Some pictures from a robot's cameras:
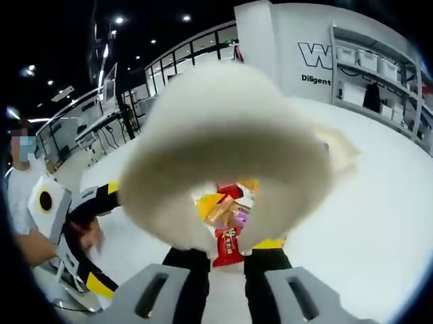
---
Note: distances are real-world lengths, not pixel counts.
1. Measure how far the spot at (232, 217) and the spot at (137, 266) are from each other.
13.7 cm
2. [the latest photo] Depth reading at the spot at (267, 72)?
189.8 cm
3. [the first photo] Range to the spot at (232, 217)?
15.6 cm
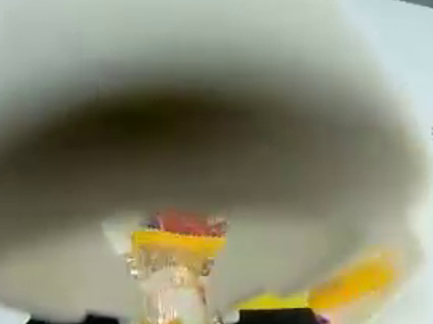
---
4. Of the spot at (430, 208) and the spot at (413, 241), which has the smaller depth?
The spot at (413, 241)
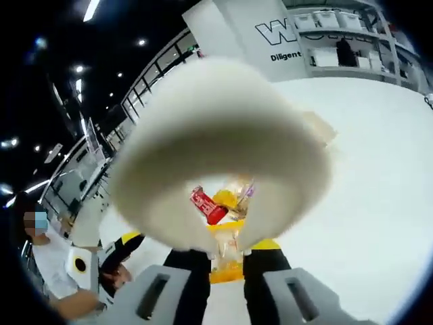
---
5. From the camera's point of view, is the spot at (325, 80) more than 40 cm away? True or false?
True
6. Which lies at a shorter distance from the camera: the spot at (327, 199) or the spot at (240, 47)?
The spot at (327, 199)
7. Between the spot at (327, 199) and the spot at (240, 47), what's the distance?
250.8 cm
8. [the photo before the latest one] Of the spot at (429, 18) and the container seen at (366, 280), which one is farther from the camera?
The spot at (429, 18)
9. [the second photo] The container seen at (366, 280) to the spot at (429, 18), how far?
71.9 cm
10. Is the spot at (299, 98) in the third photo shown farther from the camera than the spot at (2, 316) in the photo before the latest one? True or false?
True
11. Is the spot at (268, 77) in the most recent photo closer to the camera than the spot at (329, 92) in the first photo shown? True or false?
False
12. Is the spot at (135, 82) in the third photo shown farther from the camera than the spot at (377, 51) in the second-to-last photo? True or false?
True
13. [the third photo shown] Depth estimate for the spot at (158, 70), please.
311.5 cm
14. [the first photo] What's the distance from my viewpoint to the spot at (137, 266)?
12.0 cm
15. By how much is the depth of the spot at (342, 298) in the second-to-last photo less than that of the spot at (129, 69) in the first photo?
324.5 cm
